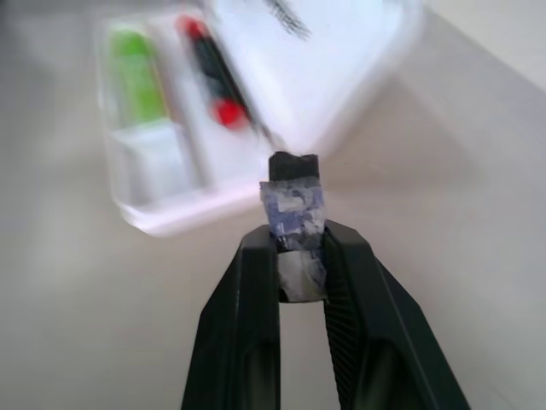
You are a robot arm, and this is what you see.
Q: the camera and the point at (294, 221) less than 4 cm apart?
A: no
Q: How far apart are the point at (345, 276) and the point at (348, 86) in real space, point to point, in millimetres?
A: 115 mm
